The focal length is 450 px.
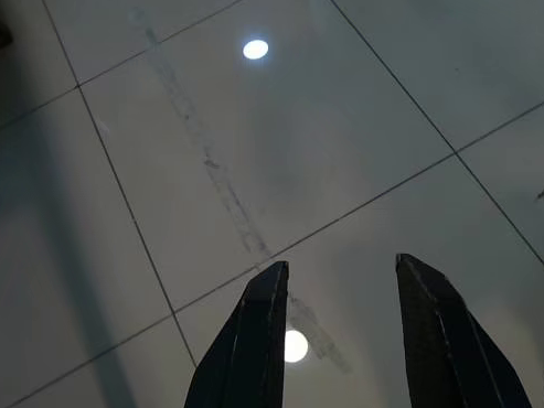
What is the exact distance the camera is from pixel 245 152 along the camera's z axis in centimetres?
87.5

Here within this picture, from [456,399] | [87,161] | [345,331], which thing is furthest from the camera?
[87,161]

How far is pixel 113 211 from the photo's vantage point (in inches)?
34.84

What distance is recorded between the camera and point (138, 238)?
2.803 ft

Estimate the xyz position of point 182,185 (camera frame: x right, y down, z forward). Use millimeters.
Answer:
(-167, -33, 875)

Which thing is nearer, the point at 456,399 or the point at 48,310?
the point at 456,399

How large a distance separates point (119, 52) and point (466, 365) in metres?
1.09

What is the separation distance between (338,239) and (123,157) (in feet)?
1.50

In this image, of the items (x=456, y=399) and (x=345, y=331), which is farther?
(x=345, y=331)

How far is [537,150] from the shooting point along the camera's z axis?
773 millimetres

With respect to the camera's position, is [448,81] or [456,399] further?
[448,81]

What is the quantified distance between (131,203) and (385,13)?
633mm

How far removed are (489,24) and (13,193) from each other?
3.272ft

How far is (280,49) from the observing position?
0.95 meters

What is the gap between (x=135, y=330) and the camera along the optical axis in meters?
0.79

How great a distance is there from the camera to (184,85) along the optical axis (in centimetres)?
96.1

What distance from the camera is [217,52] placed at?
3.199 ft

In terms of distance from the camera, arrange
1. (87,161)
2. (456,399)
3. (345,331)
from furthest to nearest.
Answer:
(87,161) → (345,331) → (456,399)

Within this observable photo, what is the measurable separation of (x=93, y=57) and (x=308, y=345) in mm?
777

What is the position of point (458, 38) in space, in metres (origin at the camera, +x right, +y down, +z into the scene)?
(0.367, -0.326, 0.878)

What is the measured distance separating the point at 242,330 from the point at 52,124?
1.03 m

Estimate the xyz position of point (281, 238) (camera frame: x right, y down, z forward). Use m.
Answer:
(0.019, 0.062, 0.798)

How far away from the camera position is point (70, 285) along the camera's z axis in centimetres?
85.1
